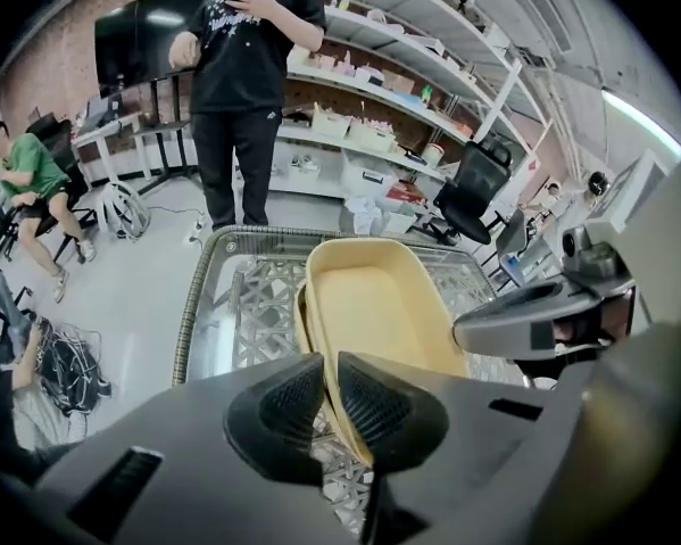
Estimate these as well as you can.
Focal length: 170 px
Prompt: Depth of pixel (273, 203) minus depth of pixel (359, 261), in centimeters? Digits only.
Response: 112.2

Prompt: Which one is farther, camera-wise: pixel (288, 121) or pixel (280, 147)?
Response: pixel (280, 147)

Prompt: Given pixel (426, 149) and pixel (255, 263), return the one closer to the camera.
Response: pixel (255, 263)

Prompt: Tell me how far into the scene pixel (251, 181) sits, measured from the camera. (in centimeters) Digits only.
Response: 71.0

